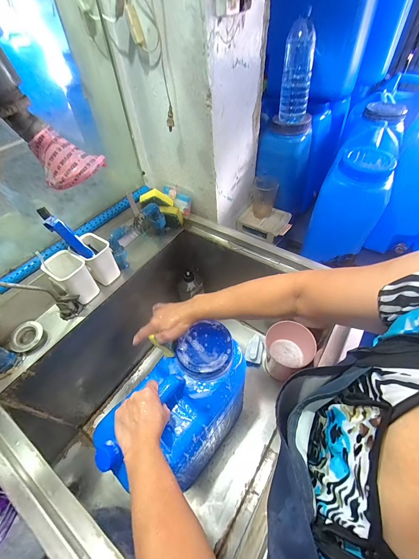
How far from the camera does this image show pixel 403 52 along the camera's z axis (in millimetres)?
1425

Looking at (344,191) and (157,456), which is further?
(344,191)

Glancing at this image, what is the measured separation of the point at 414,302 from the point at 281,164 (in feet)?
2.574

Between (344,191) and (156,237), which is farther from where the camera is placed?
(156,237)

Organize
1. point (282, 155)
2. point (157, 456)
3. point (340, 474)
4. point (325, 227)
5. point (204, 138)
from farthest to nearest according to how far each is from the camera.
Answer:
point (282, 155) → point (325, 227) → point (204, 138) → point (157, 456) → point (340, 474)

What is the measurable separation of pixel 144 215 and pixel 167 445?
552 mm

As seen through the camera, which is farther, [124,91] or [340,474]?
[124,91]

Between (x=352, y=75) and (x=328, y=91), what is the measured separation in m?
0.138

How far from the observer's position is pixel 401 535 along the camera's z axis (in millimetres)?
148

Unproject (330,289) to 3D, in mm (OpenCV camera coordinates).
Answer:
(163, 13, 334)

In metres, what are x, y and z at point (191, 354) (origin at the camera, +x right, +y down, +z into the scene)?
(-0.035, 0.151, 0.512)

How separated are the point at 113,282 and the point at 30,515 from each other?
471 millimetres

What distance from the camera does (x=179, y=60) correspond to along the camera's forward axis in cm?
52.7

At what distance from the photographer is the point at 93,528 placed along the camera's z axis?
39.4cm

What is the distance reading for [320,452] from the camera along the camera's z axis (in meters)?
0.250

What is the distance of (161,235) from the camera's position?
2.718 feet

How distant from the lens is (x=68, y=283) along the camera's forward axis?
58.1 cm

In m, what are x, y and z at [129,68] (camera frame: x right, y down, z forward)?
(-0.194, -0.518, 0.614)

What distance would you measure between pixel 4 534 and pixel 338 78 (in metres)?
1.557

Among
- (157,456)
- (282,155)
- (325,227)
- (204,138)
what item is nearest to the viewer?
(157,456)

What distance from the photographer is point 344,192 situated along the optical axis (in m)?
0.642

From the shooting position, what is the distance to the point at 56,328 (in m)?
0.624

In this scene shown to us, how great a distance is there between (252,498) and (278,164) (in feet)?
3.403
